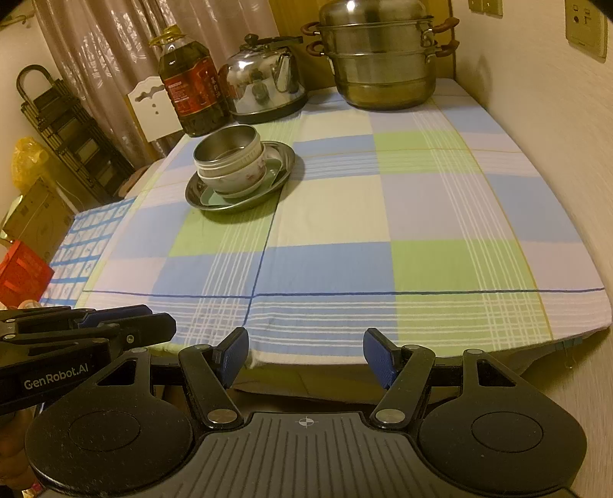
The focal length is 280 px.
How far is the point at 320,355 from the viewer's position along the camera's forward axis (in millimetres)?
282

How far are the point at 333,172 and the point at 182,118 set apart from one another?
21.81 inches

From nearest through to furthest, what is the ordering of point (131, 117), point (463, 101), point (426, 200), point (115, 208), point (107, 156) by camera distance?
point (426, 200) < point (463, 101) < point (115, 208) < point (131, 117) < point (107, 156)

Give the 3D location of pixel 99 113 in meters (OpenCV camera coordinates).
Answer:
(-1.648, -1.226, 1.664)

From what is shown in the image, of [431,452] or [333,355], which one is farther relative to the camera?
[333,355]

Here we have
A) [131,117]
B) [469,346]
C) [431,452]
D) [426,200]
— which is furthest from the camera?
[131,117]

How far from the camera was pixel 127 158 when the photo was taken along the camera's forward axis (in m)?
2.063

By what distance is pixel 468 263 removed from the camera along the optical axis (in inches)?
11.83

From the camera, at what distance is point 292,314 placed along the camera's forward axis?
32.2cm

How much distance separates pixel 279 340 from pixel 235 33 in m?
1.799

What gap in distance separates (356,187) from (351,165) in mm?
68

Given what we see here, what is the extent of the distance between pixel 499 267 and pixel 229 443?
34.4cm

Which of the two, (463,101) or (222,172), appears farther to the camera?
(463,101)

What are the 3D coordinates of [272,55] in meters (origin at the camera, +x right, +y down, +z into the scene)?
(-0.076, -0.525, 0.583)

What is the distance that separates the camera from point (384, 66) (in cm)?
50.0

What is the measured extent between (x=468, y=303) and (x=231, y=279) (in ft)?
0.975

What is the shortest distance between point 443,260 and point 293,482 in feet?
1.062

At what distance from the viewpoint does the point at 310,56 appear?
699 mm

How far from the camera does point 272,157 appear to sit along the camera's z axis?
0.539 metres

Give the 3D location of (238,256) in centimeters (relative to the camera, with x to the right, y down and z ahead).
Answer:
(-9.1, -1.0, 40.5)

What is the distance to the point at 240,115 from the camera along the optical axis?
2.337 ft

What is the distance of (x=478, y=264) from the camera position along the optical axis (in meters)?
0.296

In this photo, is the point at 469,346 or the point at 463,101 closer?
the point at 469,346
